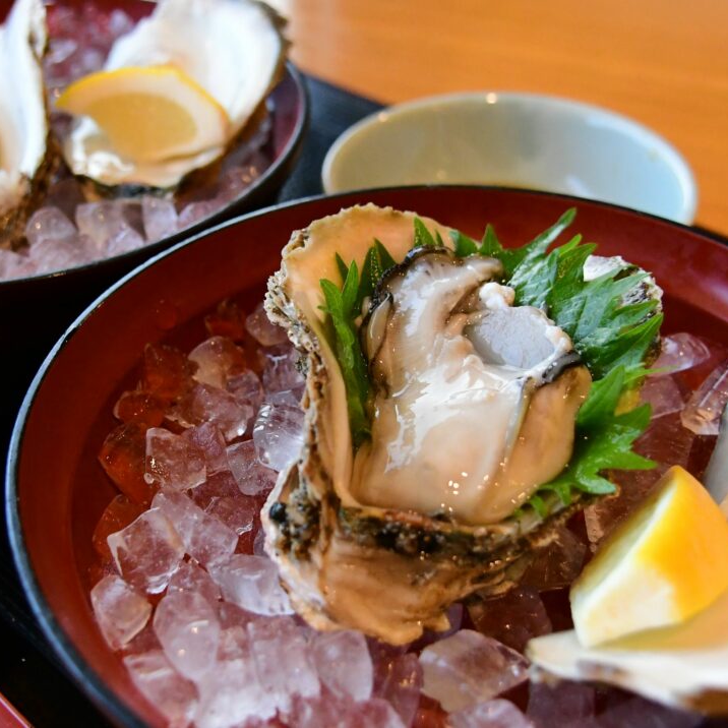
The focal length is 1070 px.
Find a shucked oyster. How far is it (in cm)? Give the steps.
Location: (435, 414)
Edge pixels: (358, 626), (495, 244)
Span in pixels = √((495 − 358)² + (626 − 244)²) = 406 px
True span ≈ 10.9 cm
Distance from the camera = focal length × true span / span in pixels = 1070 × 10.9 / 406 = 28.7 cm
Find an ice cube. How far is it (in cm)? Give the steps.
Location: (470, 669)
Edge pixels: (423, 674), (528, 664)
Span in pixels = √((528 − 423)² + (674 − 664)²) = 105 px
True span ≈ 2.7 cm
Distance from the camera = focal length × true span / span in pixels = 1070 × 2.7 / 105 = 27.5 cm
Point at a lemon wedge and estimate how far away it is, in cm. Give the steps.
Location: (657, 565)
Edge pixels: (580, 639), (719, 508)
Span in pixels = √((719 − 580)² + (639 − 508)²) = 191 px
True span ≈ 4.5 cm
Distance from the camera = focal length × true span / span in pixels = 1070 × 4.5 / 191 = 25.2 cm
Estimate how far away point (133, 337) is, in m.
0.34
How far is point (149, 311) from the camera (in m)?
0.35
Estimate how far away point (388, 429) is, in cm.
29.7
